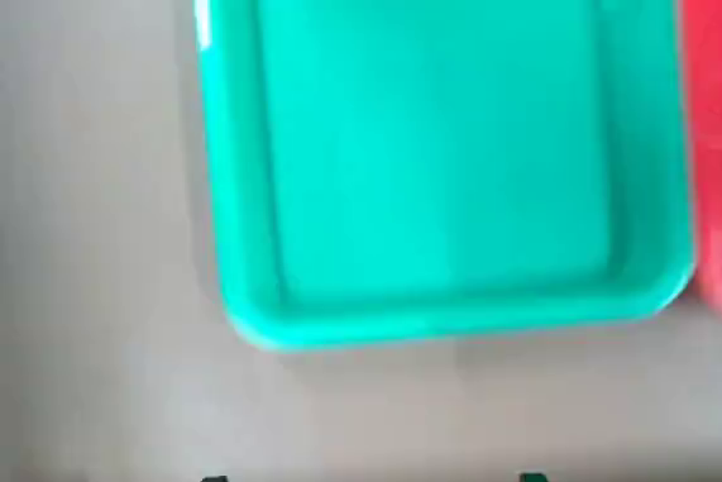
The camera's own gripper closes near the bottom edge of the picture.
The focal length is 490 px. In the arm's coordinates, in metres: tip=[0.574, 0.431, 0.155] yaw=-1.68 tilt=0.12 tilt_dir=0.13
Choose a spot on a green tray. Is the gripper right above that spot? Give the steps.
Green tray: at (448, 167)
Where the gripper would land: (401, 394)
Offset right in the picture ≈ 0.030 m
Offset up in the picture ≈ 0.140 m
Picture right, in the arm's axes = (cos(yaw), sin(yaw)) = (cos(-1.68), sin(-1.68)) = (-0.109, -0.994)
Picture up, in the arm's axes = (-sin(yaw), cos(yaw)) = (0.994, -0.109)
Move = offset right · picture right + offset up · picture up = 0.030 · (-0.109, -0.994) + 0.140 · (0.994, -0.109) = (0.136, -0.045) m
Target = tip + move = (0.574, 0.431) + (0.136, -0.045) = (0.710, 0.386) m
Distance to move = √(0.136² + (-0.045)²) = 0.143 m
Lined up (within 0.02 m)? 0.143 ≥ 0.02, so no
